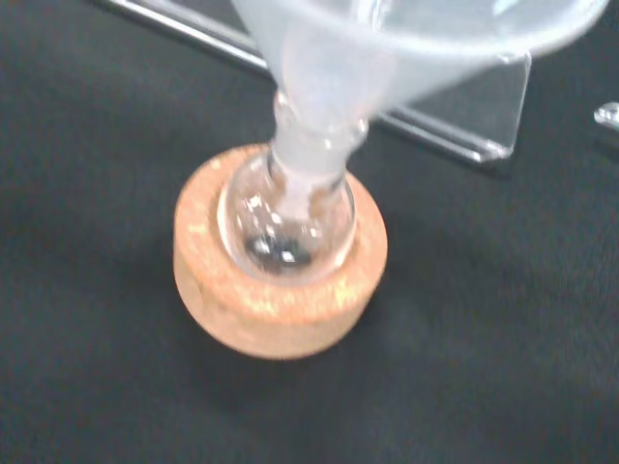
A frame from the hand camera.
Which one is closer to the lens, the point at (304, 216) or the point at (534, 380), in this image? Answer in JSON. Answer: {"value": "point at (304, 216)"}
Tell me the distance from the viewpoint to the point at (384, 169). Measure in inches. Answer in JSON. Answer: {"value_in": 11.1}
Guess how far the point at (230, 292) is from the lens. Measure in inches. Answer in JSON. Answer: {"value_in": 7.6}
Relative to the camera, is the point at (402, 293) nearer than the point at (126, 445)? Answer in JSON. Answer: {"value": false}
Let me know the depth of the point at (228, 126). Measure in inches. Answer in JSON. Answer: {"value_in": 10.8}
